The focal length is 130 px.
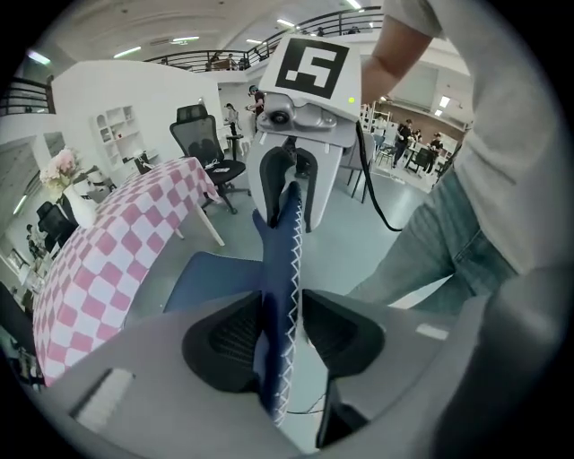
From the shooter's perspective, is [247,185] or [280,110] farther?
[247,185]

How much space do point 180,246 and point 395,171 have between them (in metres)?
4.07

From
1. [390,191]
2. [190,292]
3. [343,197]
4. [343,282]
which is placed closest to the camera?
[190,292]

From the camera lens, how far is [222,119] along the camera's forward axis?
2964mm

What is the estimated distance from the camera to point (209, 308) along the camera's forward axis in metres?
0.06

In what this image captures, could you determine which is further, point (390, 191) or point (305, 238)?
point (390, 191)

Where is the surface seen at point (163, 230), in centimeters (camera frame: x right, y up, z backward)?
(-54.1, -1.9, -49.8)

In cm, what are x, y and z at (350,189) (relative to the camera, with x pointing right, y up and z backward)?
(95.2, 52.6, -176.1)

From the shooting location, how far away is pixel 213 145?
1.35m

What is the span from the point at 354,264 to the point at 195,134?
6.636ft

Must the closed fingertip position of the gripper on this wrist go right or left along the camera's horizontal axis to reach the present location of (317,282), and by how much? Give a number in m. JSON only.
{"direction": "right", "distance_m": 0.235}

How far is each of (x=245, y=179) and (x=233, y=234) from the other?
114.1 cm

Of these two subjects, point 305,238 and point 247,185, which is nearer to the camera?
point 305,238

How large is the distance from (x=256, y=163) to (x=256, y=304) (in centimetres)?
13.7

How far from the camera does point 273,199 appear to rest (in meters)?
0.16

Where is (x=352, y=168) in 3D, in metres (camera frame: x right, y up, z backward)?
(0.768, 0.653, -1.338)

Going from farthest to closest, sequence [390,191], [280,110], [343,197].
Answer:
[390,191]
[343,197]
[280,110]

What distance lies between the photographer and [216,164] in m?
1.42

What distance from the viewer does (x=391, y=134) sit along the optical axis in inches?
114.76

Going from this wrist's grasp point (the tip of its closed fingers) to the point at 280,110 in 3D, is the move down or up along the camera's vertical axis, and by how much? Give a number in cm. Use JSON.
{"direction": "up", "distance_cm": 15.9}

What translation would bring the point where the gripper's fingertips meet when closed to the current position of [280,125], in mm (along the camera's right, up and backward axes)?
(-11, 157, -8)

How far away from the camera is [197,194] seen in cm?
72.2

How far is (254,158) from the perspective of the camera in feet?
0.47

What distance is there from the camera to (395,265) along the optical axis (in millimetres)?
364

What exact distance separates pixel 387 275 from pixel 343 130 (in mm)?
508

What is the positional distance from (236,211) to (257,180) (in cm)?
140.3

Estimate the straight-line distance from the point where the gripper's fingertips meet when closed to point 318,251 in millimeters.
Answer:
1028
